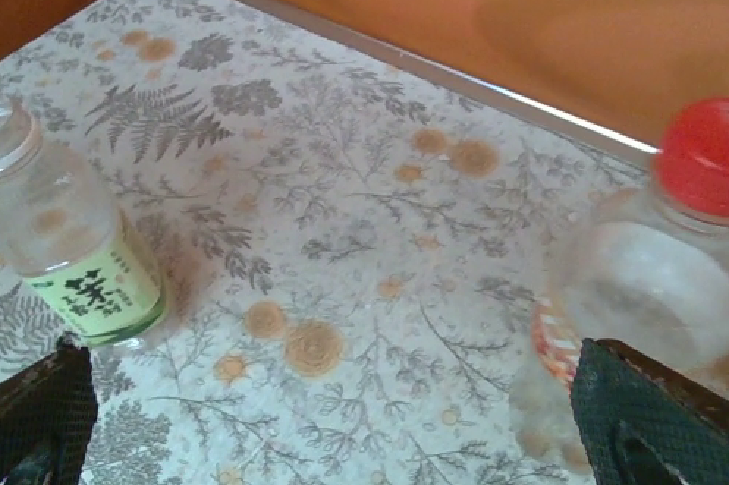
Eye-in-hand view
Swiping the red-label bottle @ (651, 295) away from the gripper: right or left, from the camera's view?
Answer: right
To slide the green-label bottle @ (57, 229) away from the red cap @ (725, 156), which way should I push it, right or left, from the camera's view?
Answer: left
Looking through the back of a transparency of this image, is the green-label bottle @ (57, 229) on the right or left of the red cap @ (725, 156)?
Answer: right
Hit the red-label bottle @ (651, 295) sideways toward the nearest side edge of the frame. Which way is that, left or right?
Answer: right
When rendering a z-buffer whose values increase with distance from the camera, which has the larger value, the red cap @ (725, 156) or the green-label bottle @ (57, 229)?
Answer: the green-label bottle
